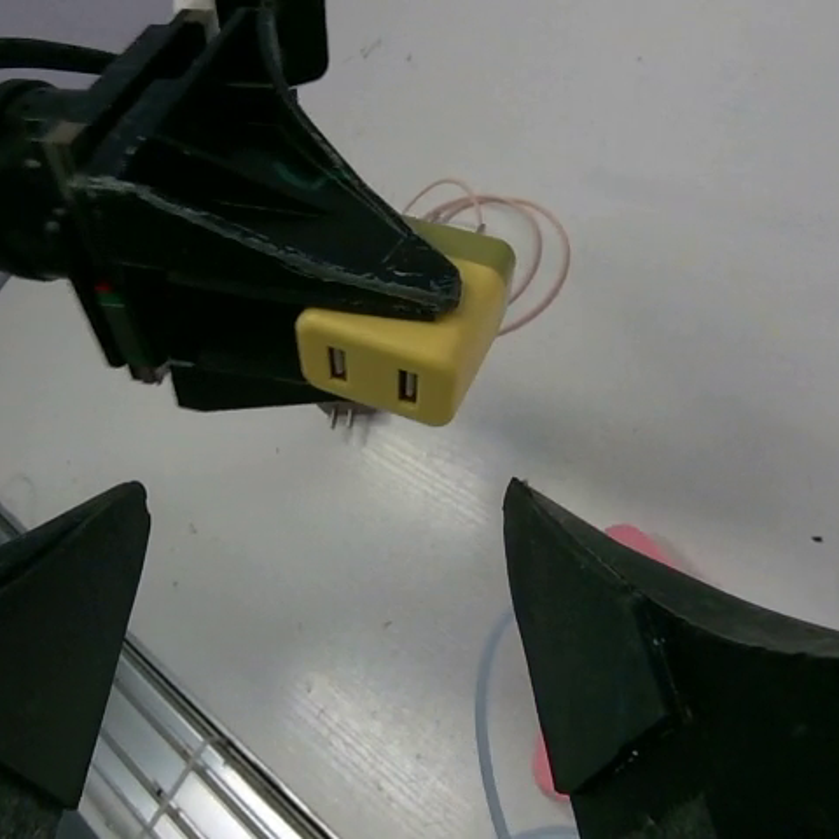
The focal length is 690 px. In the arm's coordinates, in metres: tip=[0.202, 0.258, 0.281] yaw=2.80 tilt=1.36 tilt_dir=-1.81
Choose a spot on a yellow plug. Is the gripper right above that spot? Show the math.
Yellow plug: at (408, 367)
Where the gripper would land: (547, 655)
Gap right in the picture ~ 0.021 m (measured in the arm's xy plane; from this camera angle, the point appears left of the landing spot)
Gap up in the picture ~ 0.028 m
Picture right, in the arm's axes = (cos(yaw), sin(yaw)) = (cos(2.80), sin(2.80)) = (-0.942, 0.335)
Picture up, in the arm's axes = (-sin(yaw), cos(yaw)) = (-0.335, -0.942)
Move = gap right * picture right + gap up * picture up = 0.021 * (-0.942, 0.335) + 0.028 * (-0.335, -0.942) = (-0.029, -0.019) m
Goal = tip + move = (0.202, 0.258) + (-0.029, -0.019) = (0.173, 0.239) m
Distance to move = sqrt((-0.029)**2 + (-0.019)**2) = 0.035 m
Lined up (within 0.02 m)? 0.035 >= 0.02, so no
